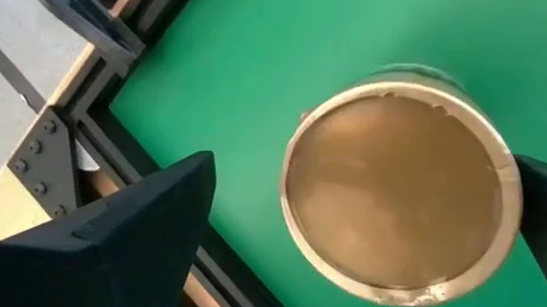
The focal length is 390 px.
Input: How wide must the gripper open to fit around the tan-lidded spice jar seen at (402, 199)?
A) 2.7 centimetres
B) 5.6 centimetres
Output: B
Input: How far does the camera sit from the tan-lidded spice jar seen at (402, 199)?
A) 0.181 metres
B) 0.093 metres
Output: B
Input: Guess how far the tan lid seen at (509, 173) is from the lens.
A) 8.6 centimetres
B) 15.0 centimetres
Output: A
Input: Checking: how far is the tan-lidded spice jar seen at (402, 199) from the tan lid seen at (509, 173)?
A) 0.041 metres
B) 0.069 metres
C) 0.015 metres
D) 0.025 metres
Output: D
